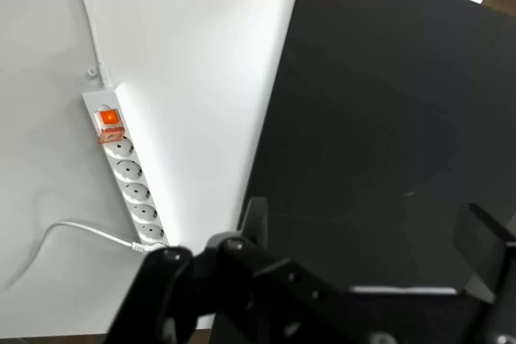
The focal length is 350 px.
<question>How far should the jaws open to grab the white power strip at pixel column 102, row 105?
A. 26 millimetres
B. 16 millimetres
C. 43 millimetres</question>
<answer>C.</answer>
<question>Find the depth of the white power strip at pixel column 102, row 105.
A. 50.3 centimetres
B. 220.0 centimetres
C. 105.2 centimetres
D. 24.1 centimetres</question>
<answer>A.</answer>
